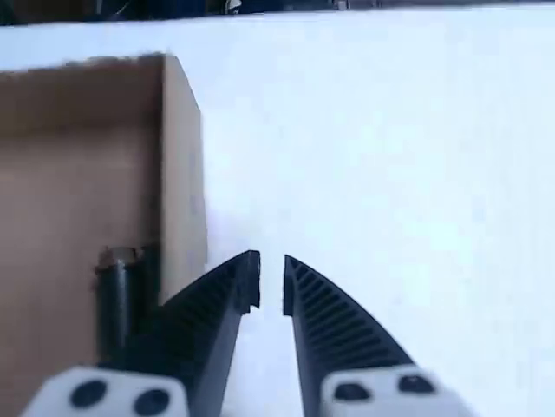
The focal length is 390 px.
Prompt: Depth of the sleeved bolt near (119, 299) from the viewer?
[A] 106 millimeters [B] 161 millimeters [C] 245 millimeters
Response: B

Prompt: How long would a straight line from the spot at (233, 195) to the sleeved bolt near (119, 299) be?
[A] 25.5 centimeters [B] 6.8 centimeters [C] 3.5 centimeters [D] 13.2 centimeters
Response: B

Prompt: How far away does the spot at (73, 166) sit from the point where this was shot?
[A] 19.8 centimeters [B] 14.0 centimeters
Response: A

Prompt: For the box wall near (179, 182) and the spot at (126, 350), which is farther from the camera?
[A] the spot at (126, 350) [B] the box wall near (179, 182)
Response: B

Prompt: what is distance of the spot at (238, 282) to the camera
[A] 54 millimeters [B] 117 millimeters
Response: B

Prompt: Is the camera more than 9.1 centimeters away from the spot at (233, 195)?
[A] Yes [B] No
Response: A

